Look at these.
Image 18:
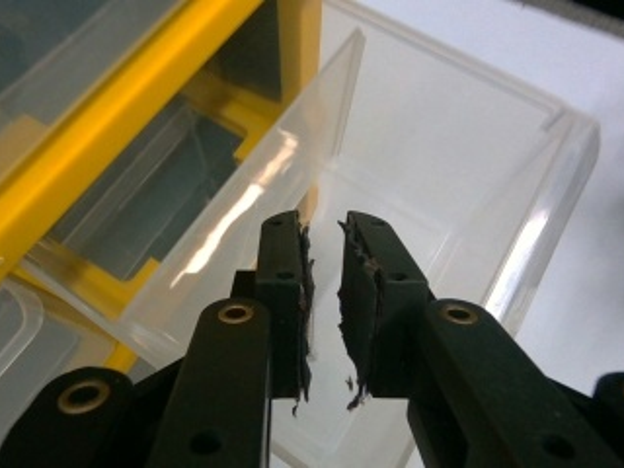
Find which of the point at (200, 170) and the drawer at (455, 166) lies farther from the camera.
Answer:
The point at (200, 170).
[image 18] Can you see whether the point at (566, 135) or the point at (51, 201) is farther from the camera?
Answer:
The point at (566, 135) is farther.
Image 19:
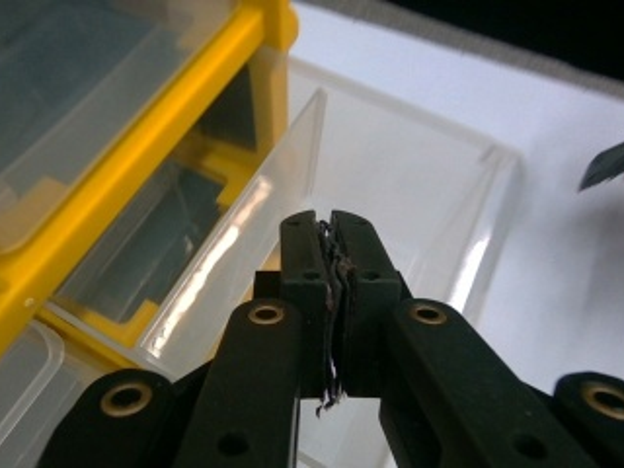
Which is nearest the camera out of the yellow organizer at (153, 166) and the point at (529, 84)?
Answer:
The yellow organizer at (153, 166) is nearer the lens.
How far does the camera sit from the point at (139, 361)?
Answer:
It's roughly 0.11 meters from the lens.
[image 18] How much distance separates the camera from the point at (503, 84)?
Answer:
Approximately 0.13 meters.
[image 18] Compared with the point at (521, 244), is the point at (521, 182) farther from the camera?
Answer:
Yes.
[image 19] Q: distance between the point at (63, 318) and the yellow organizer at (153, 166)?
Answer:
0.05 meters or so.
